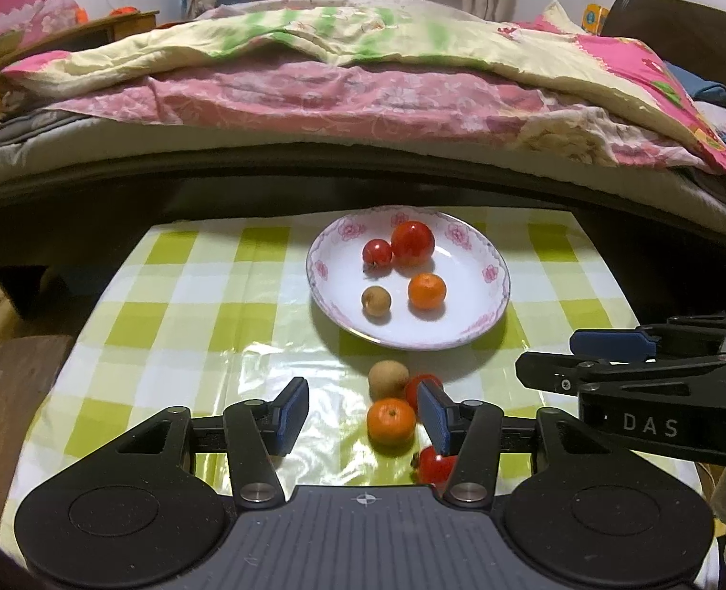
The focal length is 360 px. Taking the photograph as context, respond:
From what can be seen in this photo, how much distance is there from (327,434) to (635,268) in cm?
49.9

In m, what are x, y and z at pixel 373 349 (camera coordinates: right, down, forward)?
(0.008, 0.044, 0.288)

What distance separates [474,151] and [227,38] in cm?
32.9

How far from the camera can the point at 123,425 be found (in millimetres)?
217

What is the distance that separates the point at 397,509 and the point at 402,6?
116.0 centimetres

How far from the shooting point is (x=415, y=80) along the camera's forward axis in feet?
1.078

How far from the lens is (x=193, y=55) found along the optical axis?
1.034 ft

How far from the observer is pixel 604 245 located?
409mm

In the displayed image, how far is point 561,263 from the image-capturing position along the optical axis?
36.7 centimetres

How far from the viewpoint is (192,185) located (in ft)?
1.246

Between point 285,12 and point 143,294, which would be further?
point 285,12

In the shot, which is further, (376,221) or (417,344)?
(376,221)

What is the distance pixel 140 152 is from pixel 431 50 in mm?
377

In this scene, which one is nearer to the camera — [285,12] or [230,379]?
[230,379]

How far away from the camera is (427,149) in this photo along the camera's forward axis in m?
0.357

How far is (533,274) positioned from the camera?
355 mm

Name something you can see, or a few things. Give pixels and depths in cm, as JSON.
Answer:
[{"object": "small brown fruit", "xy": [376, 298], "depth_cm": 29.2}, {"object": "white plate", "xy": [467, 335], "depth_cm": 26.5}]

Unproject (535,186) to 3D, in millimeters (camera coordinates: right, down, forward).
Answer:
(206, -132, 380)
